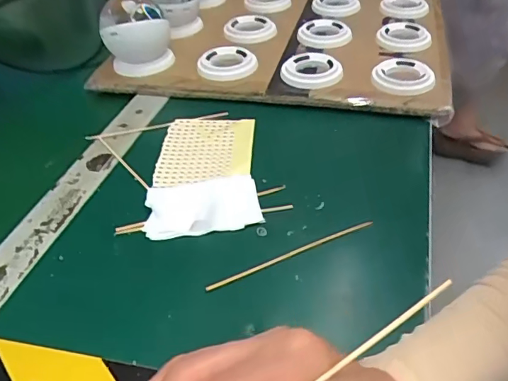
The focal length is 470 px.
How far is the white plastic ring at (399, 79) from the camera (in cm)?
54.1
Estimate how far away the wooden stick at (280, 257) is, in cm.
36.7
